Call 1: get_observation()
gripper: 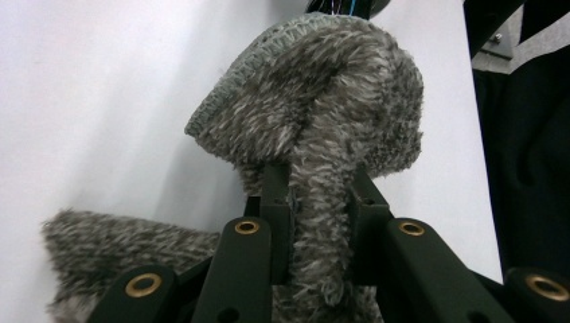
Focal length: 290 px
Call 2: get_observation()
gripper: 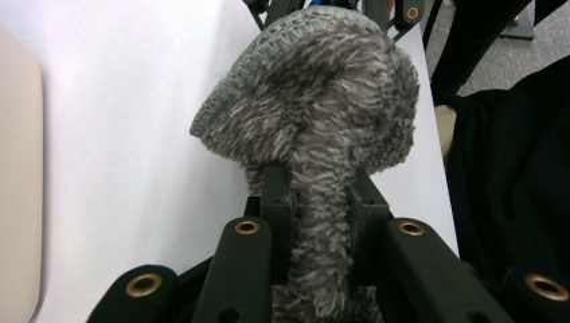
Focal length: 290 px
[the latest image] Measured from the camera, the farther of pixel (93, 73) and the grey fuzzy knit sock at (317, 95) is pixel (93, 73).
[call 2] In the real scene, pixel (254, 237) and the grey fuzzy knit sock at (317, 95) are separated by 46mm, point to point.
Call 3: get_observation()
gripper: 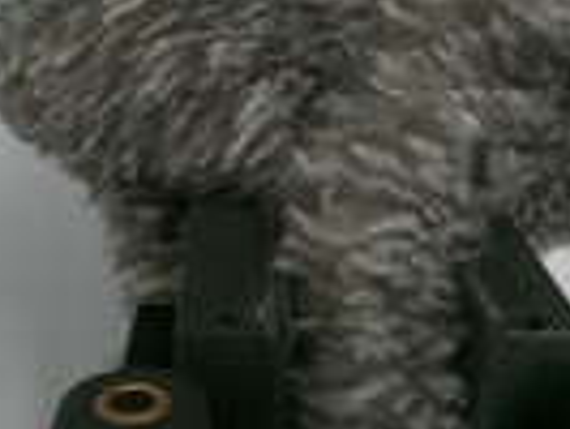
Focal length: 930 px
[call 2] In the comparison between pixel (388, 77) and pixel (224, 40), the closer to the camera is pixel (388, 77).
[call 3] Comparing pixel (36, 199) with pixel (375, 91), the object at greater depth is pixel (36, 199).
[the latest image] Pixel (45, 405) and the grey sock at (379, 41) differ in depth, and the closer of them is the grey sock at (379, 41).
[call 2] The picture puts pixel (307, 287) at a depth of 79mm.
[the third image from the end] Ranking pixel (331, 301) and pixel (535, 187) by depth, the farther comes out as pixel (535, 187).
